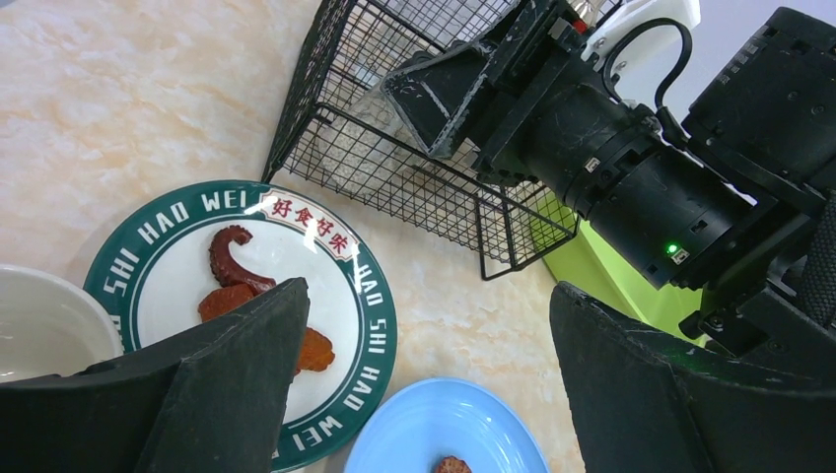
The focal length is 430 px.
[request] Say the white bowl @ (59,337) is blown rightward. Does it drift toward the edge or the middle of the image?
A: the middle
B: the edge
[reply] A
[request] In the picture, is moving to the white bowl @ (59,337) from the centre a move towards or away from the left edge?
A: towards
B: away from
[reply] A
